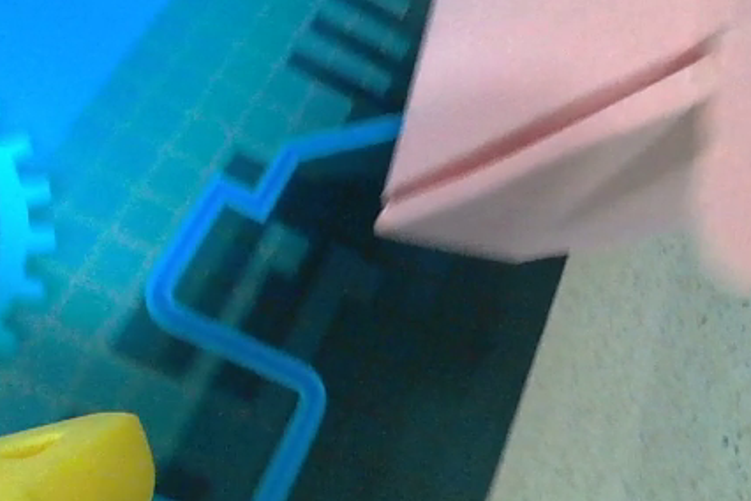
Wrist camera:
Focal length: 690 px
### gripper pushed 10 mm where it points... still short of the box at pixel (690, 11)? (Y/N)
Y.

### Which way should I jog the tool to line it up with the box at pixel (690, 11), left or right?
Right.

